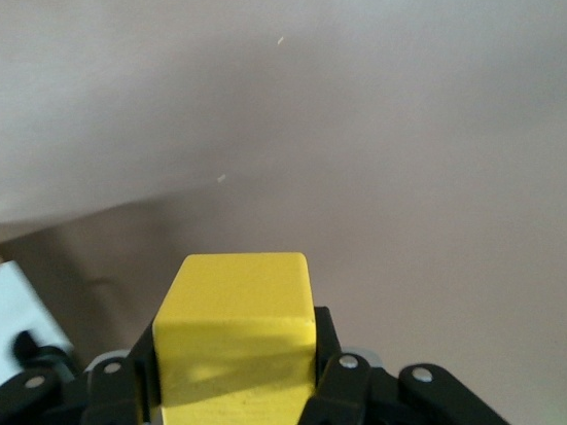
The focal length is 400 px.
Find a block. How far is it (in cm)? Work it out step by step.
Position in the image: (236, 338)
Endpoints: (154, 339), (315, 339)
Size in the image = 315 - 154 = 161 px
Actual size ~ 4.9 cm
Distance from the camera = focal length * actual size / size in the image = 400 * 4.9 / 161 = 12.2 cm
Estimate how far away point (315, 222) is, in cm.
44.0
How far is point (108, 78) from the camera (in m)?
0.398
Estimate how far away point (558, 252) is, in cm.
42.7
